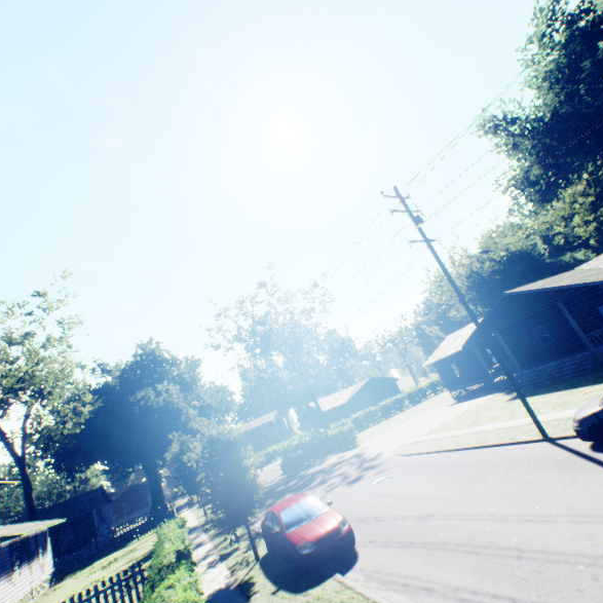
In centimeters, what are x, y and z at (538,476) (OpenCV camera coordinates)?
(675, 500, 917)

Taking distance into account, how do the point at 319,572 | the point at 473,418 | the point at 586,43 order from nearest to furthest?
the point at 319,572
the point at 473,418
the point at 586,43

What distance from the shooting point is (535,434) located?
12.5m

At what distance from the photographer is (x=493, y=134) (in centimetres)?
4534

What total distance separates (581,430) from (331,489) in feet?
42.2

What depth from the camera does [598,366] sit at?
20.2 metres

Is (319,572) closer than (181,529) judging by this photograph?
Yes

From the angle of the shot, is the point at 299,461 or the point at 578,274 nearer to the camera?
the point at 578,274

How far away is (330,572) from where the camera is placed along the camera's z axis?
8.53 m

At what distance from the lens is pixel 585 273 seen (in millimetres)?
23843

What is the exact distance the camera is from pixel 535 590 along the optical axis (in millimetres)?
5243

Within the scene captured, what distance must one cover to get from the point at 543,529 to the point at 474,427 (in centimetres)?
1226

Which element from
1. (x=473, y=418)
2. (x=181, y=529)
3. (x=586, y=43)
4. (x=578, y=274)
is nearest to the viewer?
(x=181, y=529)

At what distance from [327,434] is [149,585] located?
95.6 ft

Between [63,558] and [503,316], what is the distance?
44387 millimetres

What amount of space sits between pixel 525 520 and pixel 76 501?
4758 centimetres

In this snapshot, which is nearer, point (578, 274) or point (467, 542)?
point (467, 542)

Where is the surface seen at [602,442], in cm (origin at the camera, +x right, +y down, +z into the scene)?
(859, 404, 922)

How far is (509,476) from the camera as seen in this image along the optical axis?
10.0 m

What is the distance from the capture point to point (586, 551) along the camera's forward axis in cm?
561

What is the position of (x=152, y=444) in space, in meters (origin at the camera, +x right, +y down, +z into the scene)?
(-22.43, 21.63, 48.89)

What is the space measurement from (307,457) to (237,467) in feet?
79.0

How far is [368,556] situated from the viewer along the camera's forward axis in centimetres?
879
